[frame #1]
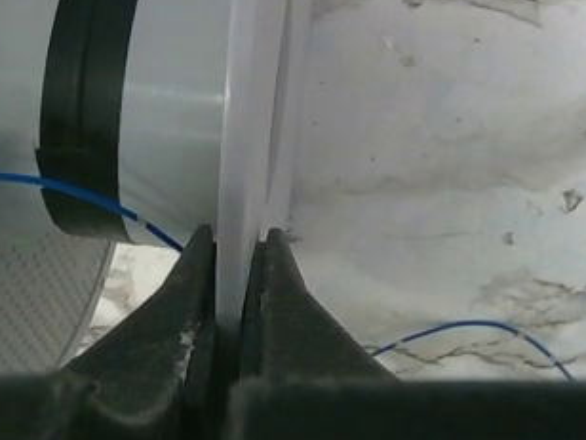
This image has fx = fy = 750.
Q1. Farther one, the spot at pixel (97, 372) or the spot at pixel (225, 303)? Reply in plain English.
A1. Comparing the spot at pixel (225, 303) and the spot at pixel (97, 372), the more distant object is the spot at pixel (225, 303).

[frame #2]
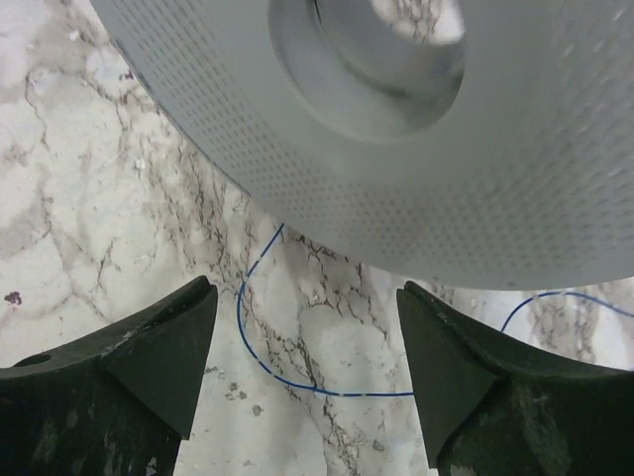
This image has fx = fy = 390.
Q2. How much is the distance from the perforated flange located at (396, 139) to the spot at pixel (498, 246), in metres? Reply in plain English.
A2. A straight line from the perforated flange located at (396, 139) to the spot at pixel (498, 246) would be 0.046 meters long.

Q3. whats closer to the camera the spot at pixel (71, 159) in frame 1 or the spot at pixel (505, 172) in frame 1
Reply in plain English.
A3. Of the spot at pixel (505, 172) in frame 1 and the spot at pixel (71, 159) in frame 1, the one nearer the lens is the spot at pixel (71, 159) in frame 1.

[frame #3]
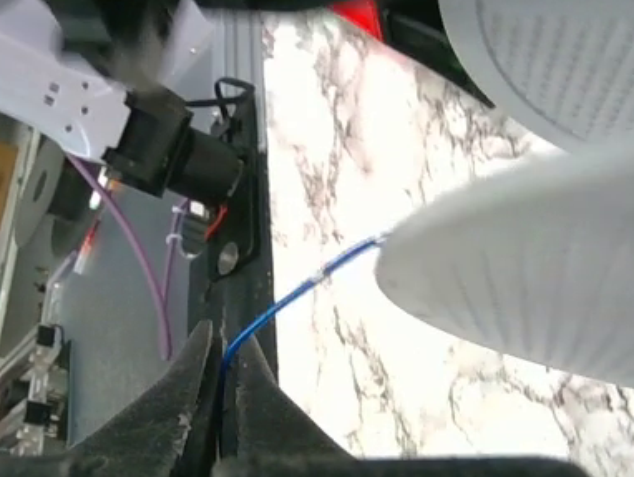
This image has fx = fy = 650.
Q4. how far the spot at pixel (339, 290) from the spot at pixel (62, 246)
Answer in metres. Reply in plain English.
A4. A string stretched from the spot at pixel (339, 290) to the spot at pixel (62, 246) would measure 0.692 meters.

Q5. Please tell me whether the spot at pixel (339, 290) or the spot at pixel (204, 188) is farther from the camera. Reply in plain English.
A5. Comparing how far the spot at pixel (339, 290) and the spot at pixel (204, 188) are from the camera, the farther is the spot at pixel (204, 188).

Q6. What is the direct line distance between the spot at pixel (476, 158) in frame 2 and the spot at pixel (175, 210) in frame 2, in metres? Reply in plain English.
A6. The direct distance between the spot at pixel (476, 158) in frame 2 and the spot at pixel (175, 210) in frame 2 works out to 0.190 meters.

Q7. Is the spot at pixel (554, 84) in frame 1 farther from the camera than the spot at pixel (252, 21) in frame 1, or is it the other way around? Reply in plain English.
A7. Seen from the camera, of the spot at pixel (554, 84) in frame 1 and the spot at pixel (252, 21) in frame 1 the further one is the spot at pixel (554, 84) in frame 1.

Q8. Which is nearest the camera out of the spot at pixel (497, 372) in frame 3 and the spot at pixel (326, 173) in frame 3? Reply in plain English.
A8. Checking the spot at pixel (497, 372) in frame 3 against the spot at pixel (326, 173) in frame 3, the one with less depth is the spot at pixel (497, 372) in frame 3.

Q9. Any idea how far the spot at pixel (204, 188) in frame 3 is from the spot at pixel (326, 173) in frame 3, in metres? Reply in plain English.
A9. Measured in 3D, the distance from the spot at pixel (204, 188) in frame 3 to the spot at pixel (326, 173) in frame 3 is 0.135 meters.

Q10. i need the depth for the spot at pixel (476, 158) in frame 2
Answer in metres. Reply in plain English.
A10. From the lens, the spot at pixel (476, 158) in frame 2 is about 0.101 meters away.

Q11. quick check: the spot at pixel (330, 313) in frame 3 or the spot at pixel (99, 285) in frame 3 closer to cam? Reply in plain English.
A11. Comparing the spot at pixel (330, 313) in frame 3 and the spot at pixel (99, 285) in frame 3, the smaller distance from the camera belongs to the spot at pixel (330, 313) in frame 3.

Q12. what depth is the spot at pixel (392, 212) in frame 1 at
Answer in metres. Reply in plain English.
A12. From where the picture was taken, the spot at pixel (392, 212) in frame 1 is about 0.284 meters away.

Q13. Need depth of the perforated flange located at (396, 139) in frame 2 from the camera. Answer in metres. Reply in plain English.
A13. Relative to the camera, the perforated flange located at (396, 139) in frame 2 sits at a depth of 0.110 meters.

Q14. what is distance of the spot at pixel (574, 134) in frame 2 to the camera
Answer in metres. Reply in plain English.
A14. From the lens, the spot at pixel (574, 134) in frame 2 is about 0.085 meters away.

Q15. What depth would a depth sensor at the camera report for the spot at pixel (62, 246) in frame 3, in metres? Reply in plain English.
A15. The spot at pixel (62, 246) in frame 3 lies at roughly 1.007 meters from the camera.

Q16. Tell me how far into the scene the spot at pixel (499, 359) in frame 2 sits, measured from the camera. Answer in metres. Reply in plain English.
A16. The image puts the spot at pixel (499, 359) in frame 2 at a depth of 0.073 meters.

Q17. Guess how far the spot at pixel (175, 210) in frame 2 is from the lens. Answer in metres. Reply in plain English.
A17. From the lens, the spot at pixel (175, 210) in frame 2 is about 0.239 meters away.

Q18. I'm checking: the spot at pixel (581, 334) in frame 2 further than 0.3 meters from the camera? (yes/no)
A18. no

